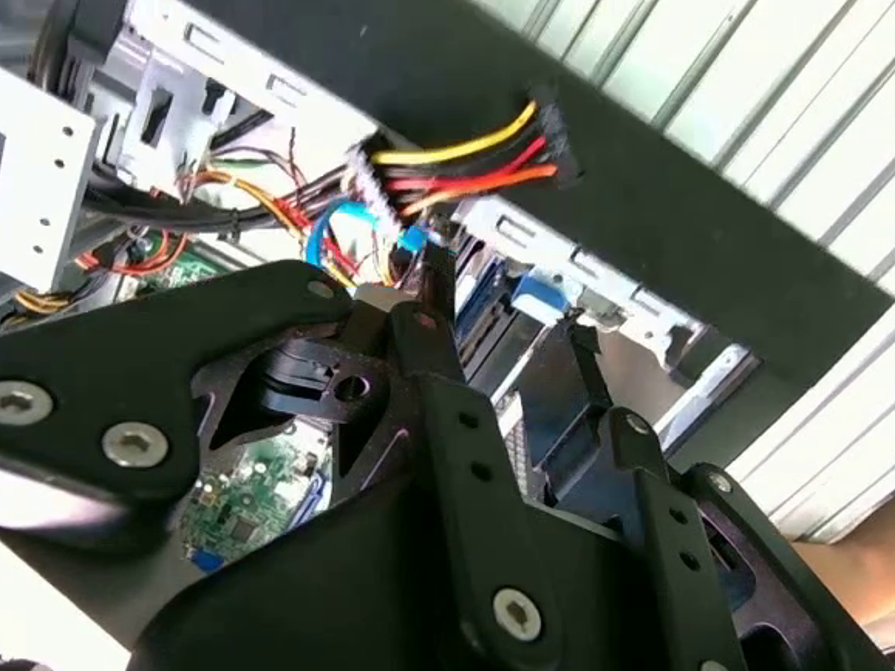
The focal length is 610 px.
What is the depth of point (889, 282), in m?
0.36
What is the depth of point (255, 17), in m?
0.15
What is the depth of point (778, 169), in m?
0.33
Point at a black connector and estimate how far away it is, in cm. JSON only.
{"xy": [541, 91], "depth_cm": 13.8}
